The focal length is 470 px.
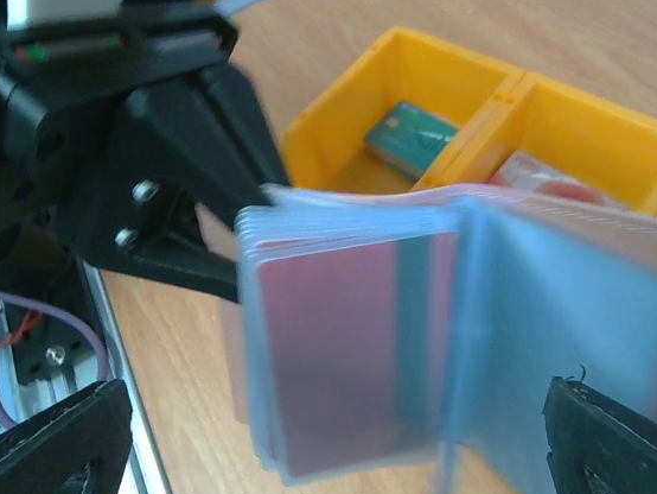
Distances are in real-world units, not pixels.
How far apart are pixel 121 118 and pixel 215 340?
10.77 inches

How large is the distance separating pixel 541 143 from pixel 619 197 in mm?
69

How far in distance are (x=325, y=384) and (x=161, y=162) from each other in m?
0.076

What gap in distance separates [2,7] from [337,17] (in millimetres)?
463

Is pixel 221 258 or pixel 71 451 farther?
pixel 221 258

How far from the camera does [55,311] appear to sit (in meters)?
0.375

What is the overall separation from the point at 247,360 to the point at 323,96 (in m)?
0.270

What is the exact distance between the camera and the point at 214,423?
0.333 m

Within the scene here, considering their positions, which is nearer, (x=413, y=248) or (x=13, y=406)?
(x=413, y=248)

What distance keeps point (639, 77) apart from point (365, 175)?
0.868 feet

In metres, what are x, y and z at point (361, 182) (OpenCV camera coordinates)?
(0.029, -0.057, 0.409)

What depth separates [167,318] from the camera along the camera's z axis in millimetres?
380

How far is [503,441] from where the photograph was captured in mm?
146

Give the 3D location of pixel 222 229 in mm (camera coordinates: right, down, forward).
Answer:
(-35, -6, 156)

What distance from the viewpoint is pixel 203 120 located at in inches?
4.95

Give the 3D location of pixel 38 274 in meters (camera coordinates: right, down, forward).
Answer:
(-0.238, 0.023, 0.381)

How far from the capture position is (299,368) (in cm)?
13.2

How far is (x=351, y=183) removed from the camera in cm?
41.0

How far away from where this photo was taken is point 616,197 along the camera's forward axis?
34.0 cm

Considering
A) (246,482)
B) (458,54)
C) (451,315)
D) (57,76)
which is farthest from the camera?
(458,54)

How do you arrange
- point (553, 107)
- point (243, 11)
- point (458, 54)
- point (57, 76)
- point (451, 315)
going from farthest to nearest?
point (243, 11) > point (458, 54) > point (553, 107) > point (451, 315) > point (57, 76)

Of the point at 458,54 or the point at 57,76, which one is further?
the point at 458,54

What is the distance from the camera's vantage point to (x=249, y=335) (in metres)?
0.129
